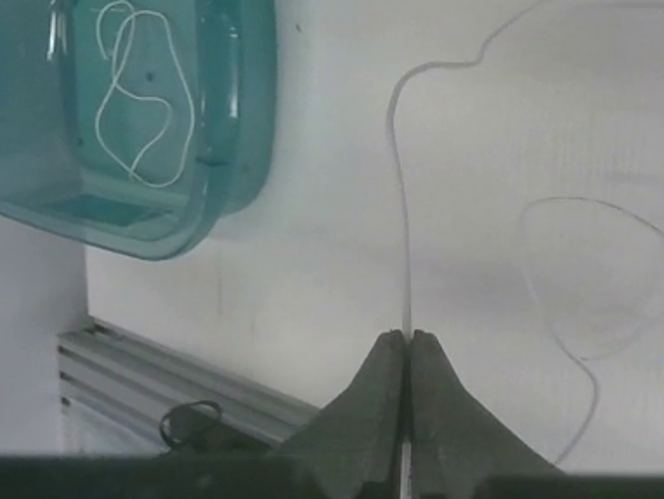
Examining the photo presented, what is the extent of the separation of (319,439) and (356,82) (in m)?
0.382

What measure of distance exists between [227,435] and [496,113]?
0.350 metres

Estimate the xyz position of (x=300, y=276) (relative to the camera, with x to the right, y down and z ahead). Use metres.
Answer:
(-0.022, 0.020, 0.503)

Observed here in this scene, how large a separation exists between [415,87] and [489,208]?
89mm

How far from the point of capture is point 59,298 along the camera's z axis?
30.06 inches

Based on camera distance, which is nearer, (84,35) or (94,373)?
(84,35)

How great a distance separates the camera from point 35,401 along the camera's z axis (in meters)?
0.764

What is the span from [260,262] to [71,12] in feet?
1.056

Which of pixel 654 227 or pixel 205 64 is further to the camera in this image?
pixel 205 64

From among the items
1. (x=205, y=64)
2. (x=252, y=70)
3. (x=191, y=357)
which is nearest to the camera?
(x=205, y=64)

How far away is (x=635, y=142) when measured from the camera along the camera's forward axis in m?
0.326

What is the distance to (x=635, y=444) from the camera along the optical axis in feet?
1.131

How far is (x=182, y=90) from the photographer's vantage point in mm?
564

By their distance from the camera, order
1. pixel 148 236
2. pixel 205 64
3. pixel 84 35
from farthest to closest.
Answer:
1. pixel 84 35
2. pixel 148 236
3. pixel 205 64

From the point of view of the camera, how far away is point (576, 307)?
0.358 m

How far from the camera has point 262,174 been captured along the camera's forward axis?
49.7 centimetres

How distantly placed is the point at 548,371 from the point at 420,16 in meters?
0.223

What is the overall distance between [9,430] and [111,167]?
31.5cm

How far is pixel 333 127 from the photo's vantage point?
46.1 centimetres

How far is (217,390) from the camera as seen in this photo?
58.8cm

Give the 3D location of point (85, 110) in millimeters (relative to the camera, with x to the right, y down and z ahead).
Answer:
(-229, -131, 669)

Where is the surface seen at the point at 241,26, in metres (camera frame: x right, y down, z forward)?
(-0.055, -0.138, 0.431)

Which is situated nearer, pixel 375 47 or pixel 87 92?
pixel 375 47
